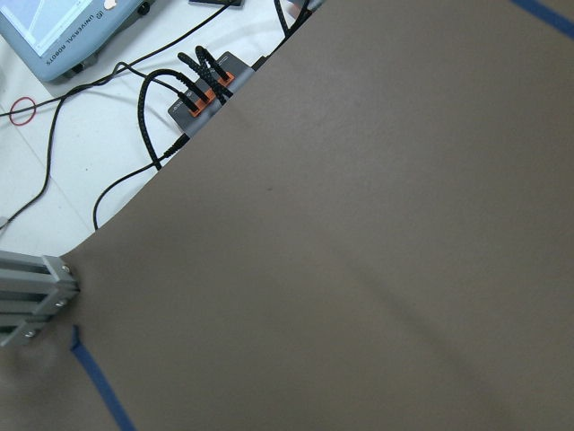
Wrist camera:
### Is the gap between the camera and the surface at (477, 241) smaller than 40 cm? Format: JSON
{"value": true}

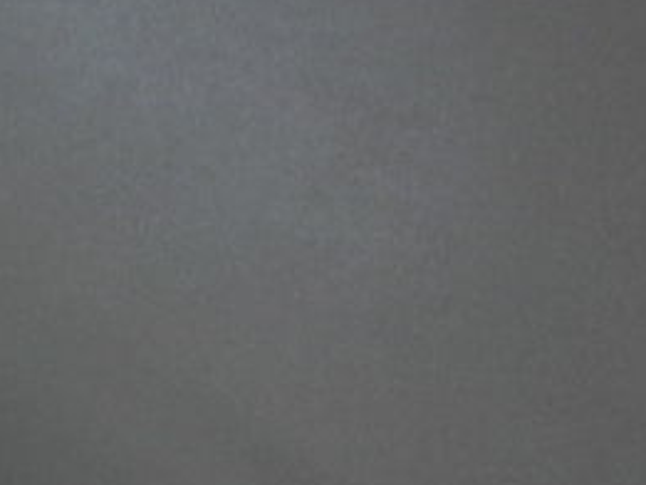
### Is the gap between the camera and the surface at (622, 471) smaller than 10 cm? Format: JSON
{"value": false}

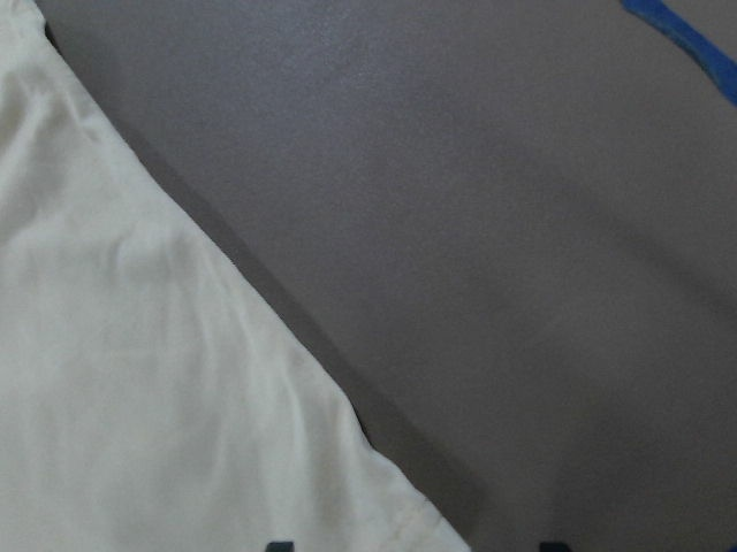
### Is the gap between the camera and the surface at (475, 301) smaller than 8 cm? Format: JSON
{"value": false}

